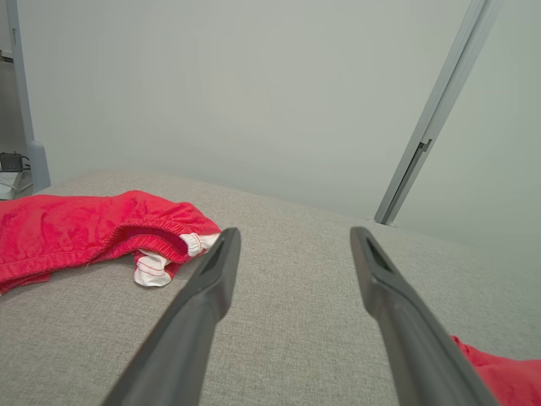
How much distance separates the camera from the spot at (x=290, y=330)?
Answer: About 24.5 cm.
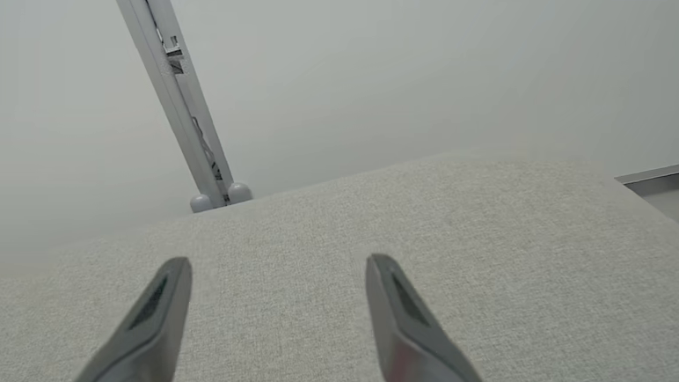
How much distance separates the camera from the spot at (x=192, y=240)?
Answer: About 42.4 cm.
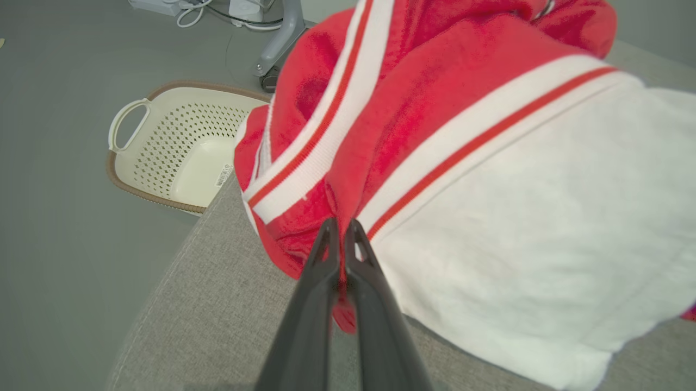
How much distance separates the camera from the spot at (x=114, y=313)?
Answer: About 51.3 cm.
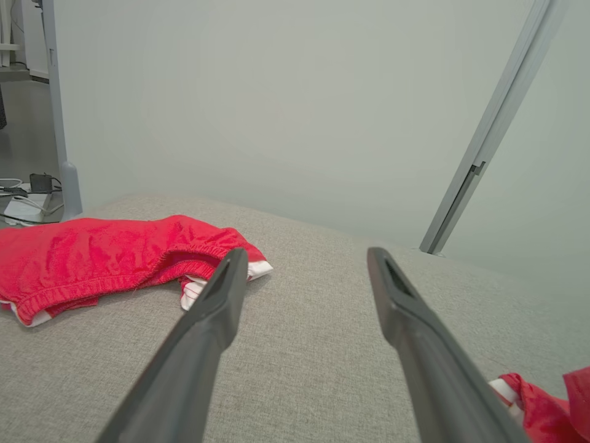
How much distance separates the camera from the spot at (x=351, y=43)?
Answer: About 62.5 cm.
